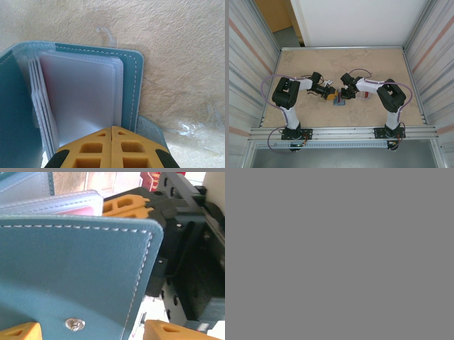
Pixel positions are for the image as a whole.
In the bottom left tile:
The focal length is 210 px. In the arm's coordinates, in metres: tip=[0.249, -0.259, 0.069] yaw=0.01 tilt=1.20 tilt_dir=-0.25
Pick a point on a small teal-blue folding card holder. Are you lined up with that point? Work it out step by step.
Small teal-blue folding card holder: at (37, 281)
Spot straight below the gripper: (90, 329)
Offset right in the image: about -0.005 m
Offset up in the image: about 0.029 m
Image right, in the arm's axes = (cos(yaw), sin(yaw)) = (cos(0.01), sin(0.01)) = (1.000, 0.010)
Image up, in the arm's axes = (-sin(yaw), cos(yaw)) = (-0.010, 1.000)
Move = offset right * image right + offset up * image up = -0.005 * (1.000, 0.010) + 0.029 * (-0.010, 1.000) = (-0.005, 0.029) m
Goal = tip + move = (0.249, -0.259) + (-0.005, 0.029) = (0.244, -0.230) m
Length of the move = sqrt((-0.005)^2 + 0.029^2) = 0.029 m
Lined up (within 0.02 m)? 0.029 >= 0.02, so no
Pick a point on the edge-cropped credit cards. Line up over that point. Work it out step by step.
Edge-cropped credit cards: at (79, 204)
Spot straight below the gripper: (90, 329)
Offset right in the image: about 0.025 m (measured parallel to the ground, though from here the point appears left of the landing spot)
Offset up in the image: about 0.047 m
Image right, in the arm's axes = (cos(yaw), sin(yaw)) = (cos(0.01), sin(0.01)) = (1.000, 0.010)
Image up, in the arm's axes = (-sin(yaw), cos(yaw)) = (-0.010, 1.000)
Move = offset right * image right + offset up * image up = 0.025 * (1.000, 0.010) + 0.047 * (-0.010, 1.000) = (0.025, 0.047) m
Goal = tip + move = (0.249, -0.259) + (0.025, 0.047) = (0.274, -0.212) m
Length of the move = sqrt(0.025^2 + 0.047^2) = 0.053 m
Already lined up (within 0.02 m)? 0.053 >= 0.02, so no
